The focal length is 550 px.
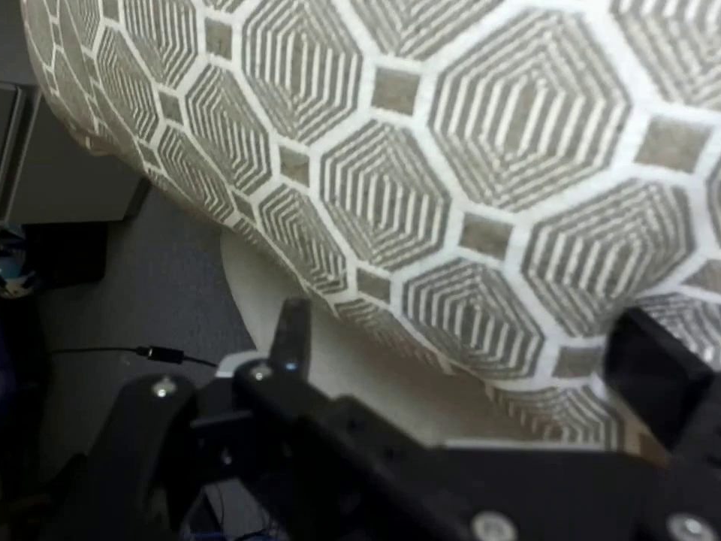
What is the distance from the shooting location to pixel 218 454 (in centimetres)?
11.4

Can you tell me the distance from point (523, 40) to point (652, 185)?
0.141 feet

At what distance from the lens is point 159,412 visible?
0.327 feet

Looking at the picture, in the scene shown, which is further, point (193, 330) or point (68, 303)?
point (68, 303)

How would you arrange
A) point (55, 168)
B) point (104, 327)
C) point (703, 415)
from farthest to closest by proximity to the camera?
point (104, 327) → point (55, 168) → point (703, 415)

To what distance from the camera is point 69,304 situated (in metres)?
2.008

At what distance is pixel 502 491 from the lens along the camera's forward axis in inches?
3.33

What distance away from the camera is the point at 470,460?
0.092m

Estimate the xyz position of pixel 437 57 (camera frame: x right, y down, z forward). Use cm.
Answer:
(1.9, -5.2, 13.6)

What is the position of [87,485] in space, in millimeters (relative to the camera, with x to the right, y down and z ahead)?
(-42, 33, 83)

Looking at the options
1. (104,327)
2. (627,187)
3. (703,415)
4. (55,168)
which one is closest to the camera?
(703,415)

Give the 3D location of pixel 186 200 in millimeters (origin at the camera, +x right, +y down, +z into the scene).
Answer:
(-80, -32, 252)

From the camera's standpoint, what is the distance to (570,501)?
85mm

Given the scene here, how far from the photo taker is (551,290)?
0.144 m

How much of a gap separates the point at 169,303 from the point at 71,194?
38.5 centimetres

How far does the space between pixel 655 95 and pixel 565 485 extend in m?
0.082

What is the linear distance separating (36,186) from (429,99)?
1.485 m

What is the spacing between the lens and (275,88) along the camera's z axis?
0.558 ft

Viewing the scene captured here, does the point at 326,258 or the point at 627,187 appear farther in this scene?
the point at 326,258

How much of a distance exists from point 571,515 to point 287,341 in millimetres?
72

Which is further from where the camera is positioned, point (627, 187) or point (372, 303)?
point (372, 303)

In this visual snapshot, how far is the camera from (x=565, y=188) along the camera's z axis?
0.131 metres

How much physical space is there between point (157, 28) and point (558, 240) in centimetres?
16.0
